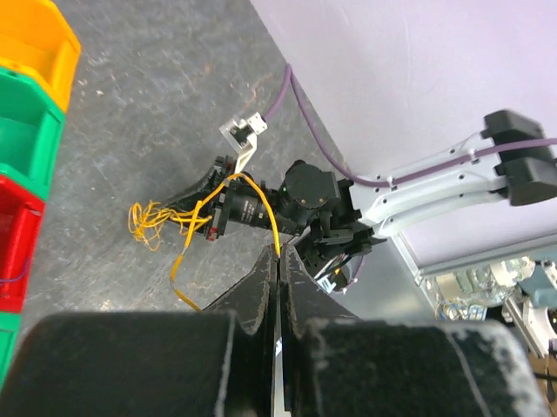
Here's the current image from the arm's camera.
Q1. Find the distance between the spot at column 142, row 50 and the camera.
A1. around 0.573m

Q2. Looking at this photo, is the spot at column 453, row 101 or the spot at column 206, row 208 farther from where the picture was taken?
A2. the spot at column 453, row 101

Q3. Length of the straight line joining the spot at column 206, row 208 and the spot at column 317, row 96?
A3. around 0.561m

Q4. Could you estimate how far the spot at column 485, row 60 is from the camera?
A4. around 0.656m

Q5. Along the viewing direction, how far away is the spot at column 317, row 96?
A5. around 0.882m

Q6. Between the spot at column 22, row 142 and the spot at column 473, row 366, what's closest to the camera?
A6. the spot at column 473, row 366

